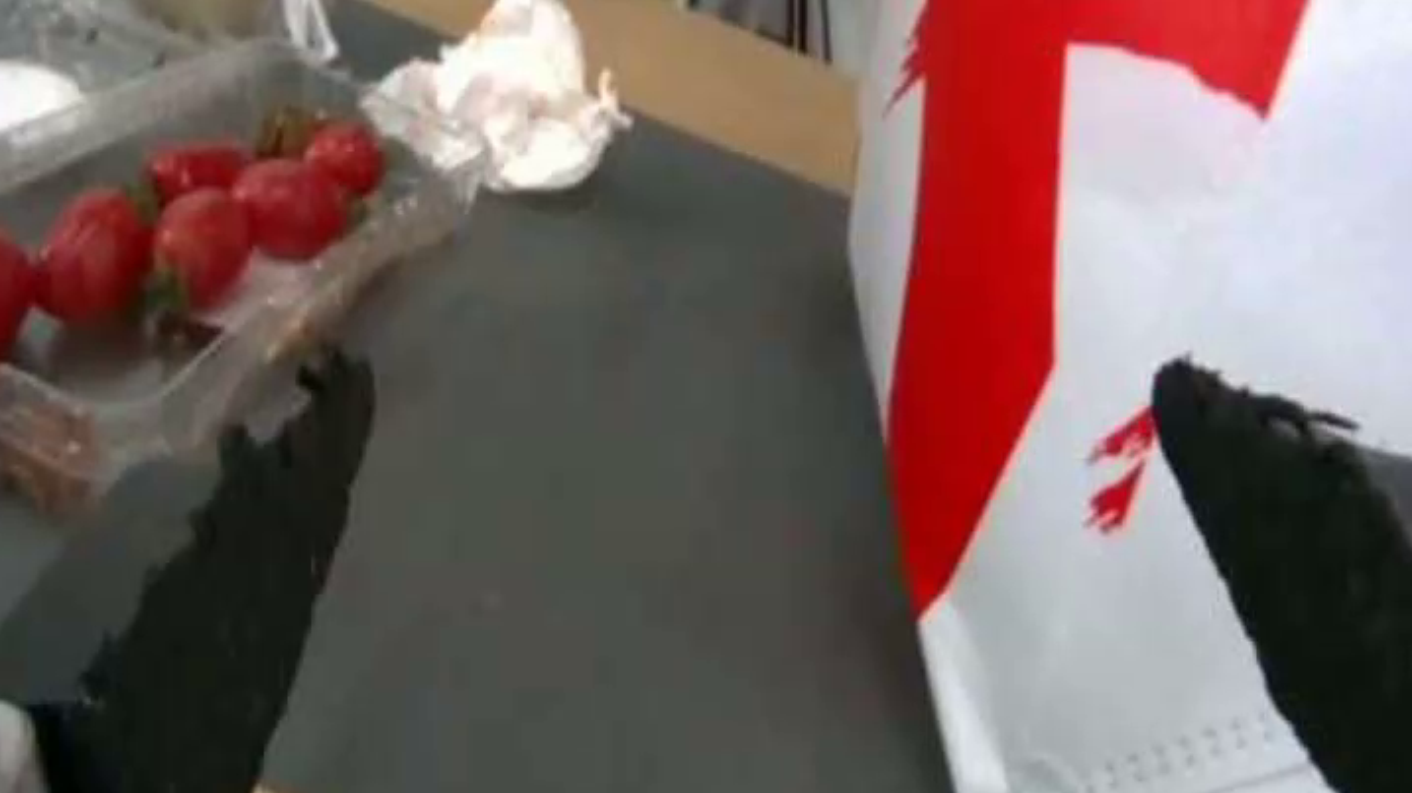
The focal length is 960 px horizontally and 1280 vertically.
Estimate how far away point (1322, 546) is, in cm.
9.5
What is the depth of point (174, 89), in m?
0.34
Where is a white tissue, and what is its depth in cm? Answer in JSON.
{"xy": [509, 81], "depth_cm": 42.8}
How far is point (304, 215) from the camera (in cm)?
30.7
